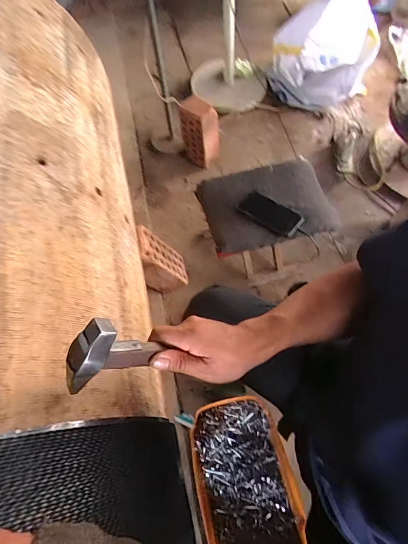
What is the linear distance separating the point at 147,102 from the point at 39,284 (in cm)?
133.7

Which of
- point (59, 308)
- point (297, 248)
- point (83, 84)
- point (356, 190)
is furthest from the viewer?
point (356, 190)

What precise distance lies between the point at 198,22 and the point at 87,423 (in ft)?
5.75

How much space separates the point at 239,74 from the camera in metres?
1.39

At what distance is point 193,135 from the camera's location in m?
1.18

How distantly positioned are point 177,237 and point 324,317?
30.95 inches

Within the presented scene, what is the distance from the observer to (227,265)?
1.06 metres

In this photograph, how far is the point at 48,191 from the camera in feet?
1.50

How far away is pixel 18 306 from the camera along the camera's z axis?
0.35m

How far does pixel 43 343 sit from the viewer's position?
35.0cm

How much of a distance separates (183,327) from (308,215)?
1.852ft

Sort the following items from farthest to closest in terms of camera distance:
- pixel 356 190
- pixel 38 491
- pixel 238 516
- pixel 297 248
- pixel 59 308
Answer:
pixel 356 190 > pixel 297 248 > pixel 238 516 > pixel 59 308 > pixel 38 491

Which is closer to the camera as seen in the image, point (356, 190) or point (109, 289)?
point (109, 289)

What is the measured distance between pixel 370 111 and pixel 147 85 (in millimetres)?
952

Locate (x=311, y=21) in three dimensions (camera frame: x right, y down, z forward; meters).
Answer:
(0.417, -0.964, 1.274)

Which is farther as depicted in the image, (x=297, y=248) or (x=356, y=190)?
(x=356, y=190)

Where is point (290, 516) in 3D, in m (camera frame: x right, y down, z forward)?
(0.113, 0.318, 0.427)

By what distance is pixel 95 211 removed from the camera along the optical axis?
1.698 ft

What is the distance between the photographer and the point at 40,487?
11.16 inches

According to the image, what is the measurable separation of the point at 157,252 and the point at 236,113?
0.79 m

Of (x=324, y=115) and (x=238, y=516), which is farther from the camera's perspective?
(x=324, y=115)

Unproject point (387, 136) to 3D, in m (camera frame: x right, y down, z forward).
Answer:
(0.707, -0.520, 1.261)

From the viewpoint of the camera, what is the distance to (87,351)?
0.30m
